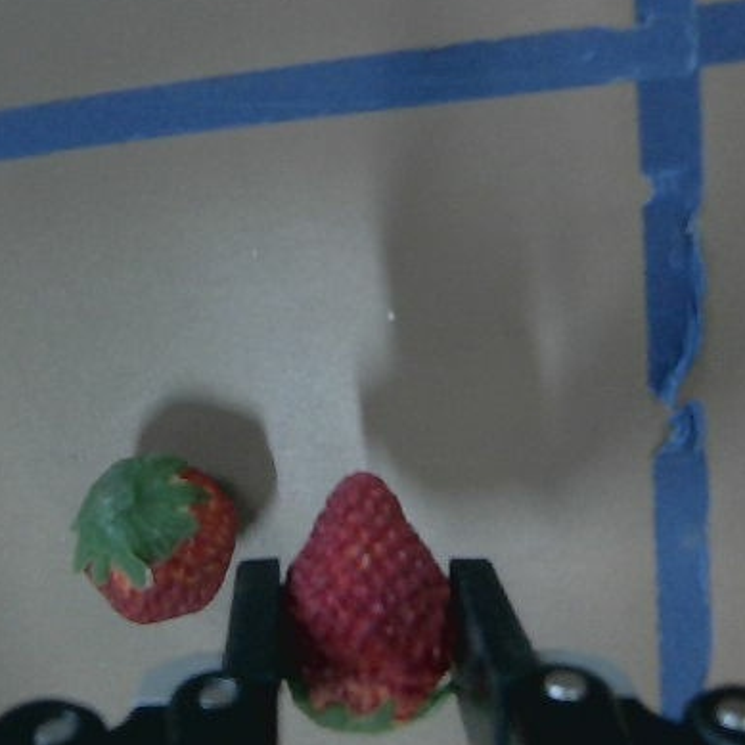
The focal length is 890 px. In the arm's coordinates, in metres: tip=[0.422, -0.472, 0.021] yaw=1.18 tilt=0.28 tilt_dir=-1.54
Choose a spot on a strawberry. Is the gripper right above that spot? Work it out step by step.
Strawberry: at (156, 523)
Spot straight below the gripper: (365, 616)
Offset right in the image ≈ -0.040 m
Offset up in the image ≈ 0.014 m
Image right, in the arm's axes = (cos(yaw), sin(yaw)) = (cos(1.18), sin(1.18)) = (0.381, 0.925)
Image up, in the arm's axes = (-sin(yaw), cos(yaw)) = (-0.925, 0.381)
Move = offset right × image right + offset up × image up = -0.040 × (0.381, 0.925) + 0.014 × (-0.925, 0.381) = (-0.028, -0.032) m
New position = tip + move = (0.422, -0.472) + (-0.028, -0.032) = (0.394, -0.504) m
Distance to move = √((-0.028)² + (-0.032)²) = 0.043 m
Lined up (within 0.02 m)? 0.043 ≥ 0.02, so no
